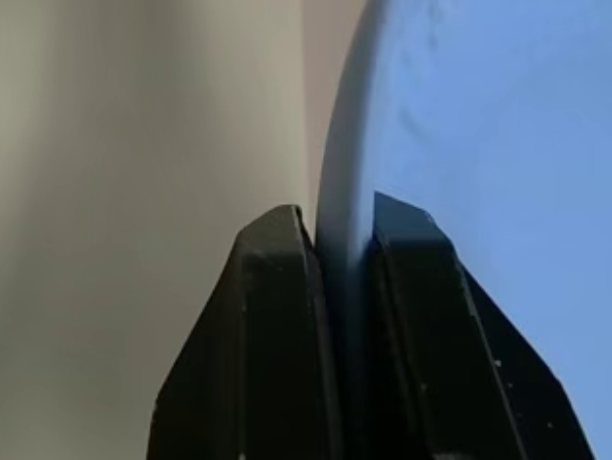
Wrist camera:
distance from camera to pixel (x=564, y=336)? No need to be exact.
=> About 14 centimeters.
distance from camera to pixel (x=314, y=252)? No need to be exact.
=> About 8 centimeters.
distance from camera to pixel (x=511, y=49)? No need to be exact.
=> About 14 centimeters.
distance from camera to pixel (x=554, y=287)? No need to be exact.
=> About 14 centimeters.
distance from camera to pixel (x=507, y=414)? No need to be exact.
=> About 6 centimeters.
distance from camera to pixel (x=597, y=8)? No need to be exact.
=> About 16 centimeters.
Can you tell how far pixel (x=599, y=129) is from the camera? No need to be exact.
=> About 16 centimeters.
